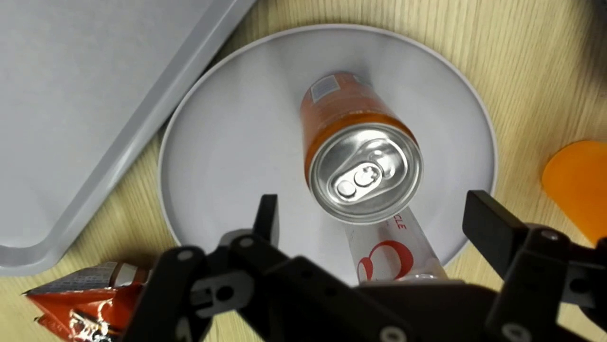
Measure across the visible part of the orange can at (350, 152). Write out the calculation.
Actual size ≈ 5.2 cm
Endpoints: (309, 189), (394, 114)
Apparent size = sqrt((394 - 309)^2 + (189 - 114)^2) = 113 px
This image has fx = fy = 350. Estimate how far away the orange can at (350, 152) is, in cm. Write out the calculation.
Distance from the camera = focal length * actual size / apparent size = 350 * 5.2 / 113 = 16.1 cm
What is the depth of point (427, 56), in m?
0.229
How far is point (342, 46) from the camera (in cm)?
22.7
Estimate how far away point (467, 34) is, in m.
0.235
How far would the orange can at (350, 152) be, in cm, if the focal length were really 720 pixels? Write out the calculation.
Distance from the camera = focal length * actual size / apparent size = 720 * 5.2 / 113 = 33.1 cm
